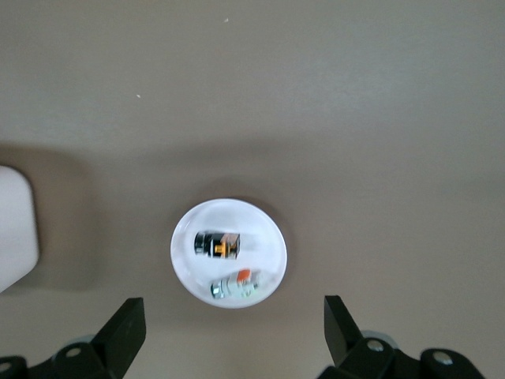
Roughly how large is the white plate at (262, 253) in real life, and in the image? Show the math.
Physical size ≈ 18.4 cm
Opposite edges: (171, 253), (286, 253)
Apparent size = 286 − 171 = 115 px
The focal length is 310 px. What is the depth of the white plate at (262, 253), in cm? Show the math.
Depth = focal length × physical size / apparent size = 310 × 18.4 / 115 = 49.6 cm
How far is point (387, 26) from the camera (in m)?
0.396
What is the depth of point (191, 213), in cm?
47.6
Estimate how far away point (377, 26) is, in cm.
39.7
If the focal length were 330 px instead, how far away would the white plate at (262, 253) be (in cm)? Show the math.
Depth = focal length × physical size / apparent size = 330 × 18.4 / 115 = 52.8 cm
